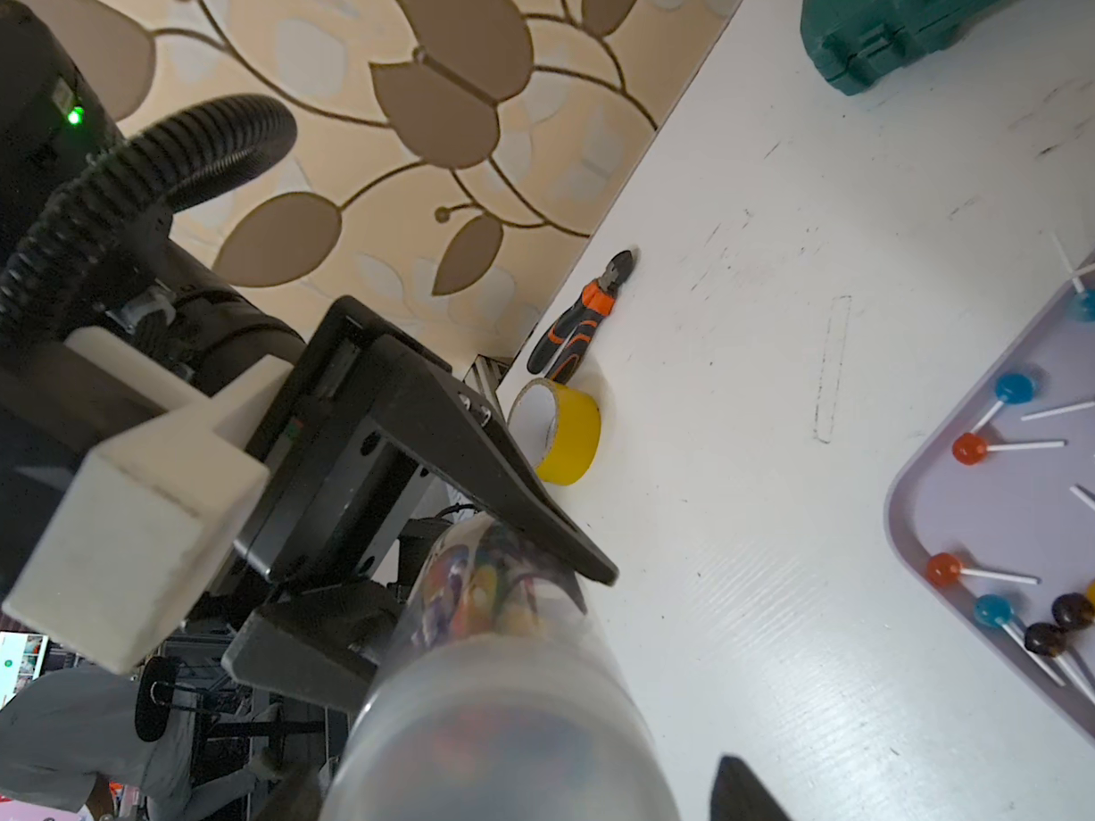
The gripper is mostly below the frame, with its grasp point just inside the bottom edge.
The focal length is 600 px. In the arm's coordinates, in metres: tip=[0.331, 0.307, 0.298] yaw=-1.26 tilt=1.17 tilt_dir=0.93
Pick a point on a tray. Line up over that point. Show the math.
Tray: pixel (998, 511)
Spot straight below the gripper: (1065, 755)
Error right in the picture ~ 0.002 m
Error up in the picture ~ 0.098 m
Picture right, in the arm's axes = (cos(yaw), sin(yaw)) = (cos(-1.26), sin(-1.26)) = (0.306, -0.952)
Picture up, in the arm's axes = (-sin(yaw), cos(yaw)) = (0.952, 0.306)
Move = error right * picture right + error up * picture up = 0.002 * (0.306, -0.952) + 0.098 * (0.952, 0.306) = (0.094, 0.028) m
New position = tip + move = (0.331, 0.307) + (0.094, 0.028) = (0.425, 0.335) m
Length of the move = sqrt(0.094**2 + 0.028**2) = 0.098 m
Lined up to begin with (within 0.02 m)? 0.098 >= 0.02, so no
